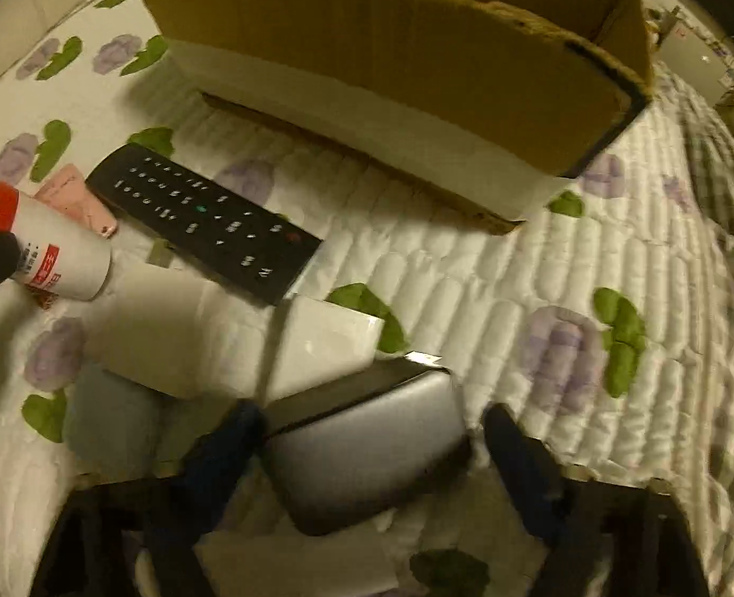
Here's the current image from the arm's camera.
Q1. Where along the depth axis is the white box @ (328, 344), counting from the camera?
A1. About 12.6 centimeters

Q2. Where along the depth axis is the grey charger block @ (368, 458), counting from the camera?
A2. About 8.9 centimeters

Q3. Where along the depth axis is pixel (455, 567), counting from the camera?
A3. About 8.3 centimeters

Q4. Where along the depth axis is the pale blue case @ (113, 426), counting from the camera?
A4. About 10.1 centimeters

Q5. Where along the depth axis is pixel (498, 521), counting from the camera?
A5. About 8.8 centimeters

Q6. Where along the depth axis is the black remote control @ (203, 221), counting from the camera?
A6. About 13.6 centimeters

